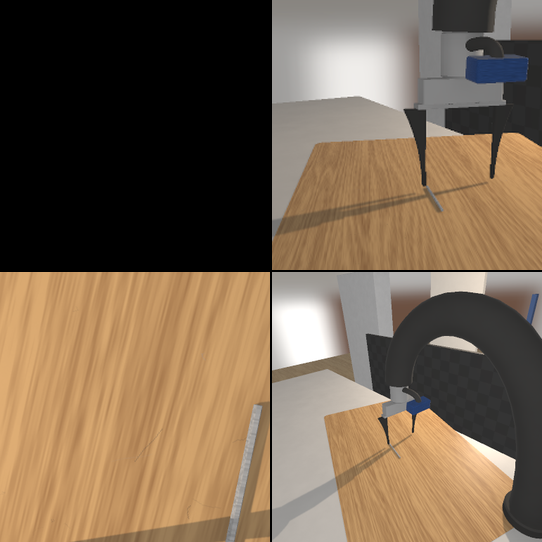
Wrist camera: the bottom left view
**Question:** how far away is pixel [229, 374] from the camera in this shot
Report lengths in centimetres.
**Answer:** 13.6cm

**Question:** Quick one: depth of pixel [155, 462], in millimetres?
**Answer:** 138mm

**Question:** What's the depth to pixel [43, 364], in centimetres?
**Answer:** 13.2cm

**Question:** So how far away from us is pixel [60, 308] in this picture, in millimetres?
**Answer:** 130mm

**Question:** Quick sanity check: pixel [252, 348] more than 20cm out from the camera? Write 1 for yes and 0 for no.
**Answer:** 0

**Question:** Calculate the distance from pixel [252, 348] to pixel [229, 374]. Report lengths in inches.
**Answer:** 0.5in

